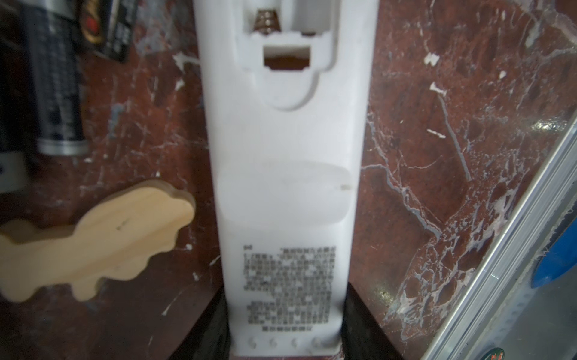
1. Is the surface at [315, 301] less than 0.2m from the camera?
yes
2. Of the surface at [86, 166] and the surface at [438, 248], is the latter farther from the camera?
yes
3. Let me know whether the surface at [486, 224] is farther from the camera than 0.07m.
yes
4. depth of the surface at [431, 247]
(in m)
roughly 0.140m
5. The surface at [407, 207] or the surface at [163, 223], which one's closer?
the surface at [163, 223]
